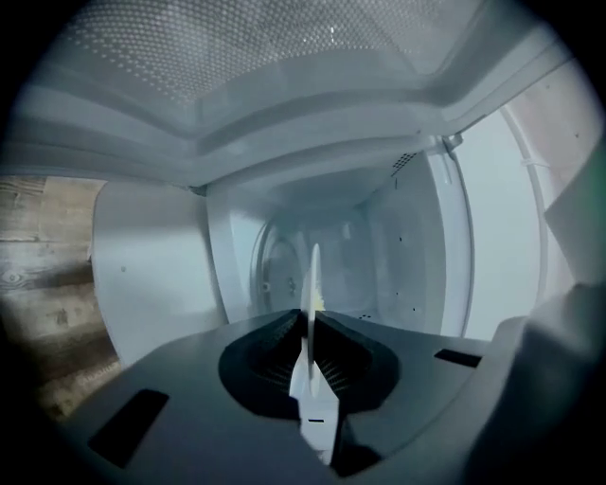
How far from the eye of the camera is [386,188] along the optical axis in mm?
191

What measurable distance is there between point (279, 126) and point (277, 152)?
2.5cm

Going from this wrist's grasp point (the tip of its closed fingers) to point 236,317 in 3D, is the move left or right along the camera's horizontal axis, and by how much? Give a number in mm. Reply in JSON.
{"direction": "left", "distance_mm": 74}

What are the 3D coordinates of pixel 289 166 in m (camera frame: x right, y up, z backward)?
(-0.012, 0.062, -0.109)

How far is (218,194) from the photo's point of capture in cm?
12.0

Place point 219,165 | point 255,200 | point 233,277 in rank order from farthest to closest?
point 255,200 → point 233,277 → point 219,165

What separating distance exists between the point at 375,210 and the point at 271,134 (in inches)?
9.79

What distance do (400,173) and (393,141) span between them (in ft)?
0.24

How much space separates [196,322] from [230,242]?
7.9 cm

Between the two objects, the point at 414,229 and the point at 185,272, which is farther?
the point at 414,229

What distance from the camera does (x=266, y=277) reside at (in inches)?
6.55

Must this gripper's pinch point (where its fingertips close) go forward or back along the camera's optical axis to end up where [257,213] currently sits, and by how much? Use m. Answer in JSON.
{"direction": "forward", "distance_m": 0.051}

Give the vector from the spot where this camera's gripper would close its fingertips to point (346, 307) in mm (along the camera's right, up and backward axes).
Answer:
(103, -120, -240)

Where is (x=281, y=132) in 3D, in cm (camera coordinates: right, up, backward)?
(-1.4, 6.8, -7.5)

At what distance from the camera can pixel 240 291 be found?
0.12 m

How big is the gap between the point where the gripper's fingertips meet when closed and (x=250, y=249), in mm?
85

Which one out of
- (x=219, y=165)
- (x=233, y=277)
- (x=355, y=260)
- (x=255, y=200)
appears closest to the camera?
(x=219, y=165)

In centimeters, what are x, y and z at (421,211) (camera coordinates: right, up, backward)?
(12.1, 3.1, -12.1)

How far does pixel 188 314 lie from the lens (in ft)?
0.31

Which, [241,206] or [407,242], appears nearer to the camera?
[241,206]

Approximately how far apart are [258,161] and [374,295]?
0.38 meters

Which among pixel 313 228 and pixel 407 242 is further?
pixel 313 228

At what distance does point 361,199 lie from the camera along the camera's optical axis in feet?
0.90

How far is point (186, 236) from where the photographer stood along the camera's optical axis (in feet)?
0.35

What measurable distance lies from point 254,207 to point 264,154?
72 millimetres

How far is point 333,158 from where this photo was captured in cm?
10.5

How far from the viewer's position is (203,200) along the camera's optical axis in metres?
0.13
